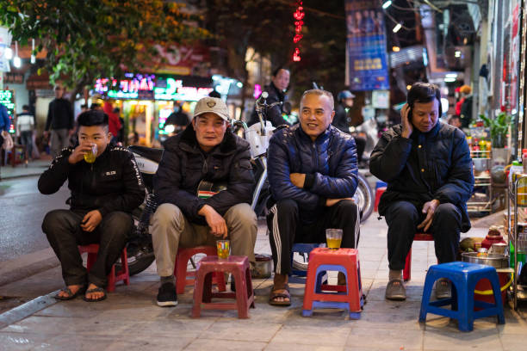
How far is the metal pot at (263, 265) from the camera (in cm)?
602.3
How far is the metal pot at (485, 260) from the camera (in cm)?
490.6
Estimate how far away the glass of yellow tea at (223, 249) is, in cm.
482.4
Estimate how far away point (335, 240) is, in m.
4.84
